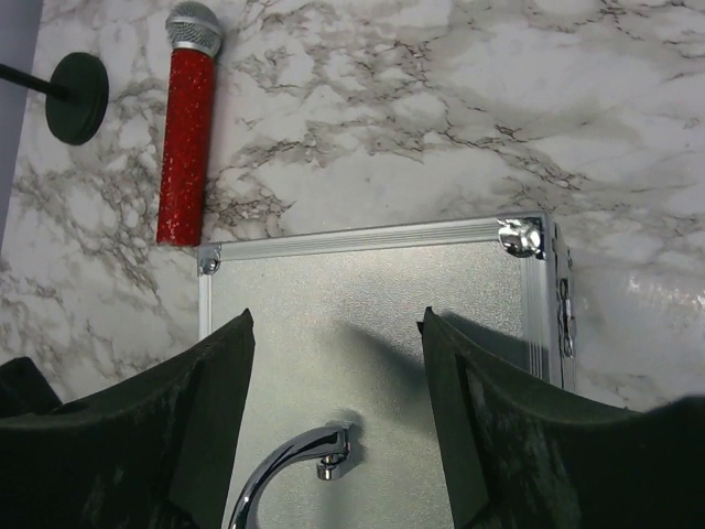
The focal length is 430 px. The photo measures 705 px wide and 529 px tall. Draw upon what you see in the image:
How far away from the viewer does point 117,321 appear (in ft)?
1.627

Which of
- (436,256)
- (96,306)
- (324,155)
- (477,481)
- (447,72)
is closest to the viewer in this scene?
(477,481)

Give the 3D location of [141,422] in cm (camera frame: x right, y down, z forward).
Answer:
(-3.5, 2.5, 7.0)

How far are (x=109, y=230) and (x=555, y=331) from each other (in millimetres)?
518

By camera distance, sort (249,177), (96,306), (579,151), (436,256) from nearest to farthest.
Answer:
(436,256), (579,151), (249,177), (96,306)

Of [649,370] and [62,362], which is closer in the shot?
[649,370]

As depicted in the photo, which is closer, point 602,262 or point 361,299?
point 361,299

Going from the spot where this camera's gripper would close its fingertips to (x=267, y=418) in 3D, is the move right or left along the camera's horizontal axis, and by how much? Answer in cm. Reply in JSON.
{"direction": "left", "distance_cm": 3.2}

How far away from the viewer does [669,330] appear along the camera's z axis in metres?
0.249

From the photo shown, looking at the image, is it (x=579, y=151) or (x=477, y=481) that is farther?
(x=579, y=151)

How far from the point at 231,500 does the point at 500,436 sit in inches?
6.57

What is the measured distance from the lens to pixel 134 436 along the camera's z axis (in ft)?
0.221

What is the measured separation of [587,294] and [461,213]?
0.322 ft

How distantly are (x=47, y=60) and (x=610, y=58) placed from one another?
687 millimetres

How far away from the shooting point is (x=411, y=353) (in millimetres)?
157

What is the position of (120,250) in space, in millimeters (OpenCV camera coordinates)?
(-272, -19, 498)

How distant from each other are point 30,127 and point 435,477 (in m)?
0.725

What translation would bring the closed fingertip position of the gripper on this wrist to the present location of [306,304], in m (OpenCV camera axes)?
(-0.014, -0.004, 0.030)

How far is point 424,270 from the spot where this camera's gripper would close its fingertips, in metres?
0.037

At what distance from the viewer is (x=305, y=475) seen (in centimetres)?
17.7

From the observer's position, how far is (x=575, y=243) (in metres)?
0.274

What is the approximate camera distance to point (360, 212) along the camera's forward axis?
34.8cm

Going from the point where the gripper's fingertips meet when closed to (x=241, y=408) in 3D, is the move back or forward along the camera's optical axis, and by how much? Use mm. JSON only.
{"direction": "back", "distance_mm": 21}

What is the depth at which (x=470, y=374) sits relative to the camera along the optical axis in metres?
0.092

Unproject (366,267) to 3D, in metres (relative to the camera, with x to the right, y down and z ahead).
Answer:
(0.004, 0.000, 0.167)

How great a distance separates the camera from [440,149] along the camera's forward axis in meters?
0.319

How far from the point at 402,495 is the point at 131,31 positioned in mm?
573
